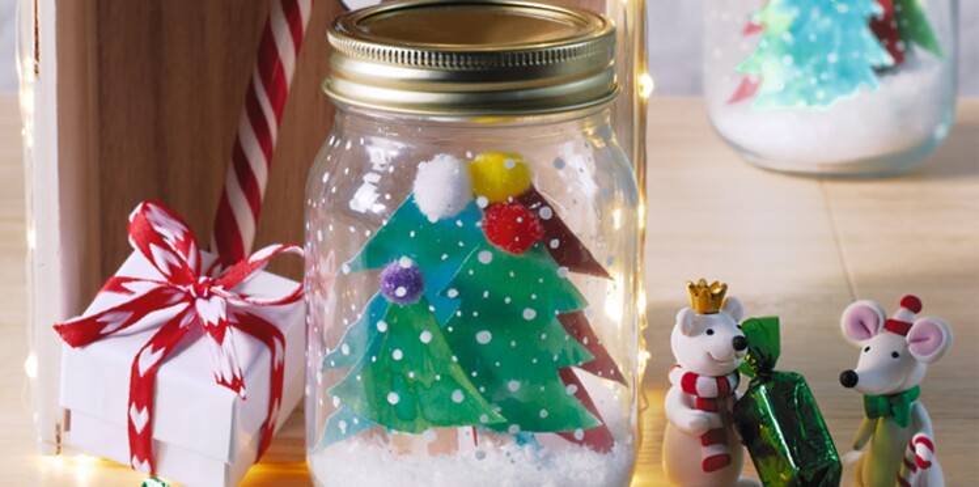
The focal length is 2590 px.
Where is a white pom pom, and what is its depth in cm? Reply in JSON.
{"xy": [443, 187], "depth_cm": 64.1}
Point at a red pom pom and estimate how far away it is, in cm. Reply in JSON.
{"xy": [512, 227], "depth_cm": 64.3}
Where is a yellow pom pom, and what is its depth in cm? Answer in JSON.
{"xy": [499, 176], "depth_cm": 64.1}
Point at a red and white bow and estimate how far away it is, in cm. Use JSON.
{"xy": [191, 313], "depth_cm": 69.7}
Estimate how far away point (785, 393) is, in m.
0.663
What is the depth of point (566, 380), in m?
0.657
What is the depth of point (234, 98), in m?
0.769
